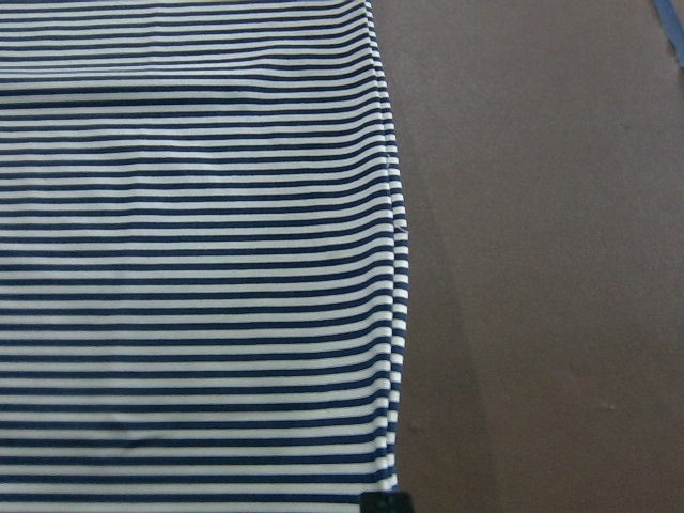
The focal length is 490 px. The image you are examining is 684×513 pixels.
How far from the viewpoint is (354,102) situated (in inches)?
9.23

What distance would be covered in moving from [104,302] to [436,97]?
0.575 feet

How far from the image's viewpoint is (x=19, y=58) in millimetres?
247

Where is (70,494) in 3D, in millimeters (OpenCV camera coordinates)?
(-99, 87, 179)

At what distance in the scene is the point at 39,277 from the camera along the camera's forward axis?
20.6 centimetres

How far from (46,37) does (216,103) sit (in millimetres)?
99

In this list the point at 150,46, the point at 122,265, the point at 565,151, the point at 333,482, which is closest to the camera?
the point at 333,482

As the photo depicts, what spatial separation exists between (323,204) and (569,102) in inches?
5.10

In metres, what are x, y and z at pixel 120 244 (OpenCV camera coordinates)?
(-0.095, -0.005, 0.211)

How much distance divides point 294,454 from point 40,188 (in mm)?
161

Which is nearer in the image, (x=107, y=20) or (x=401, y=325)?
(x=401, y=325)

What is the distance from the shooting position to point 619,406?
19.0 centimetres

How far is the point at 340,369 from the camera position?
19.1 cm

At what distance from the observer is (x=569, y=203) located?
219mm

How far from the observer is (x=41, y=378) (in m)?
0.19

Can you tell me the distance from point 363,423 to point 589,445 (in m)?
0.09

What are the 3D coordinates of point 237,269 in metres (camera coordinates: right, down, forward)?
(-0.044, 0.006, 0.206)

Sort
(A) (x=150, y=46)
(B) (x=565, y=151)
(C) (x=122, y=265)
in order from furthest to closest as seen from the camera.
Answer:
1. (A) (x=150, y=46)
2. (B) (x=565, y=151)
3. (C) (x=122, y=265)

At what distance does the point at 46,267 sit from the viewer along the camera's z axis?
8.15 inches

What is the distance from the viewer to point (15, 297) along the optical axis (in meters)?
0.20

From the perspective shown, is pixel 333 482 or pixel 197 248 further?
pixel 197 248

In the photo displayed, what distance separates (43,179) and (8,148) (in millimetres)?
26
